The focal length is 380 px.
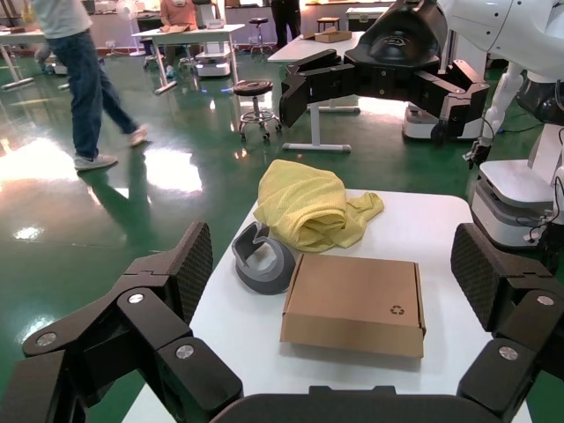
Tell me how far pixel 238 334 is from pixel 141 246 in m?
1.867

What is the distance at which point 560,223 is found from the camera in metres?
1.578

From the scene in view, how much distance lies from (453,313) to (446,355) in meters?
0.104

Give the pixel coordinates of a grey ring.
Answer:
(263, 259)

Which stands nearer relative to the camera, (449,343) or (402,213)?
(449,343)

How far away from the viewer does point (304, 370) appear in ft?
1.946

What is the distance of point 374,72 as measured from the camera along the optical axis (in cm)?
30.6

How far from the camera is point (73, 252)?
7.614ft

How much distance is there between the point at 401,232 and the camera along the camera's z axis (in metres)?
0.928

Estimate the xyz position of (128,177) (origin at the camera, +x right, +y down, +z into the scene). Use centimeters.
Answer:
(-118.5, -26.2, 306.2)

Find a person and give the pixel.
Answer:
(85,70)

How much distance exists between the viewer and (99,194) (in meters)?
2.867

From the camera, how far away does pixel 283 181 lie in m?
1.032

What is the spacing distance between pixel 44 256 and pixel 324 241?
2.028 metres

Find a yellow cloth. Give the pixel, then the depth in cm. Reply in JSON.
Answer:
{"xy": [310, 206], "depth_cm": 93.8}

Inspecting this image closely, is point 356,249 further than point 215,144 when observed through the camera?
No

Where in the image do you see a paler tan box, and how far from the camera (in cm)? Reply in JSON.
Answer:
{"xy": [355, 299], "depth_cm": 67.1}

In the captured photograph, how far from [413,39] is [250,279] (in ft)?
1.837

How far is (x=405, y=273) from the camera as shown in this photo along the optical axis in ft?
2.383

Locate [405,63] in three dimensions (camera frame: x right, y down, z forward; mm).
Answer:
(98, -118, 298)

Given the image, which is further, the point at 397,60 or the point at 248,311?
the point at 248,311
